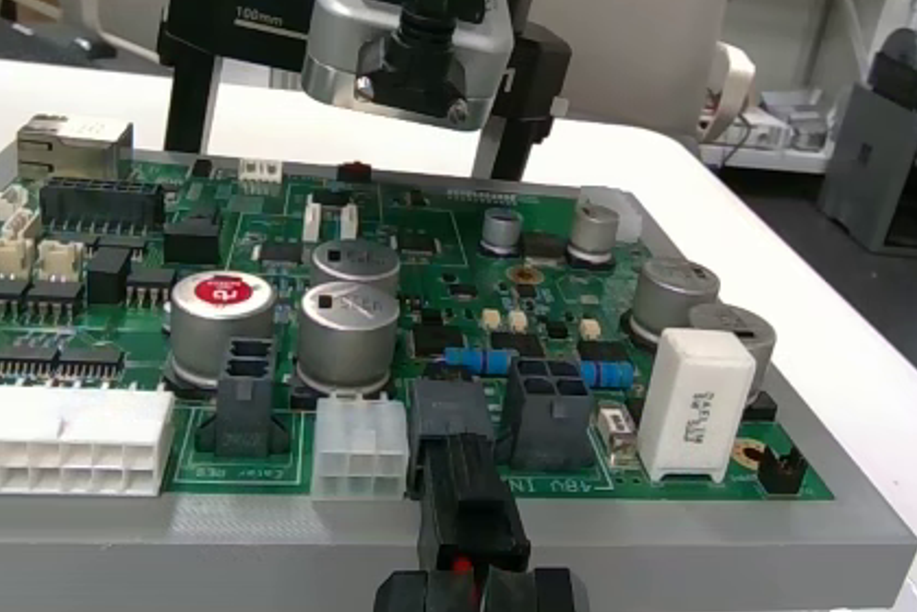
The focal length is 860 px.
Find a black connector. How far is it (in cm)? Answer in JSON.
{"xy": [466, 501], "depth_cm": 11.5}
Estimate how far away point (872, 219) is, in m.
2.51
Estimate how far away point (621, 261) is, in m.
0.22
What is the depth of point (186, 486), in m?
0.13
